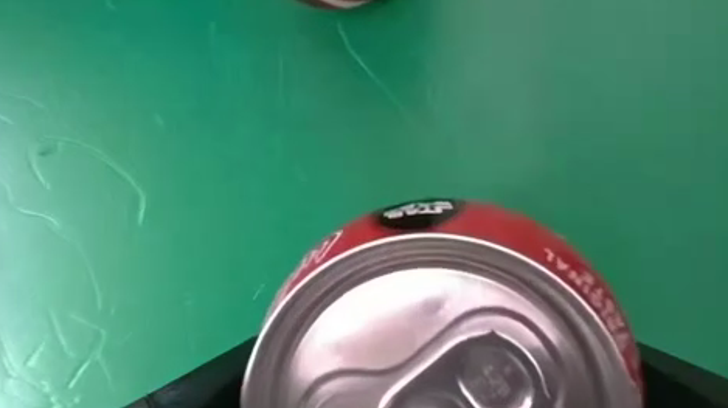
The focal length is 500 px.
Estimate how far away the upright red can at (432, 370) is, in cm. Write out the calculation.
Real span ≈ 5.9 cm
Endpoints: (246, 370), (641, 370)
Apparent span = 641 − 246 = 395 px
Depth = focal length × real span / apparent span = 500 × 5.9 / 395 = 7.5 cm
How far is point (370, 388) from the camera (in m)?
0.07
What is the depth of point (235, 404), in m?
0.08
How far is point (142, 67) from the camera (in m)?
0.20
